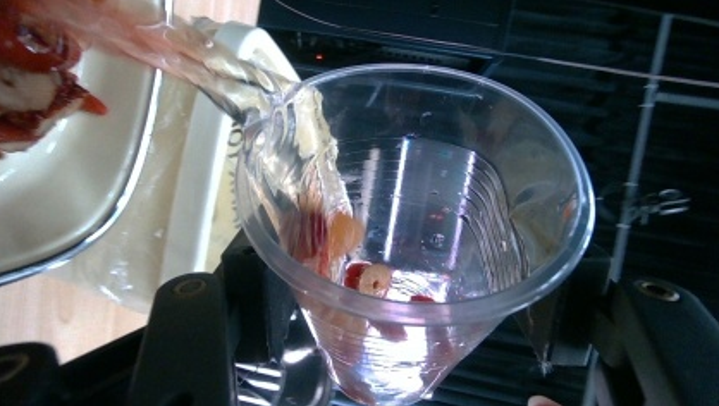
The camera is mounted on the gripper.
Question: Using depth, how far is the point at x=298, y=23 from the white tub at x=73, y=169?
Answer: The point at x=298, y=23 and the white tub at x=73, y=169 are 148.0 centimeters apart.

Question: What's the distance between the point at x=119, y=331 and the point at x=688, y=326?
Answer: The segment joining the point at x=119, y=331 and the point at x=688, y=326 has a length of 41.6 centimeters.

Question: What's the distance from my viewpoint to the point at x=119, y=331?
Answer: The z-distance from the camera to the point at x=119, y=331 is 35.0 centimeters.

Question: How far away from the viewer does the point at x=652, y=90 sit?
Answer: From the viewpoint of this photo, the point at x=652, y=90 is 171.3 centimeters away.

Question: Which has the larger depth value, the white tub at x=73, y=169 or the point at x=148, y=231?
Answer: Between the white tub at x=73, y=169 and the point at x=148, y=231, the object deeper in the scene is the point at x=148, y=231.

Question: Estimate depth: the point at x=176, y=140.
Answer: The point at x=176, y=140 sits 17.3 centimeters from the camera.

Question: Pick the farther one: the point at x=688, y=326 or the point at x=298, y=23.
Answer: Ranking the point at x=688, y=326 and the point at x=298, y=23 by depth, the farther comes out as the point at x=298, y=23.

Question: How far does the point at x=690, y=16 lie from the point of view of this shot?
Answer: Seen from the camera, the point at x=690, y=16 lies at a depth of 165.0 centimeters.

